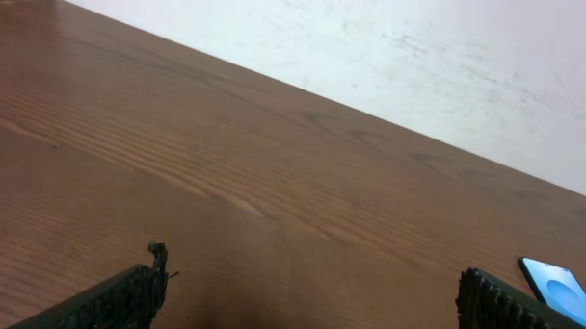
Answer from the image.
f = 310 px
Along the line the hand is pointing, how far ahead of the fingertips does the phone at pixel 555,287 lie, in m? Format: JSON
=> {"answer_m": 0.197}
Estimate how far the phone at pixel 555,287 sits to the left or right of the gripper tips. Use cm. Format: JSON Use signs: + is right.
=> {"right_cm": 28.7}
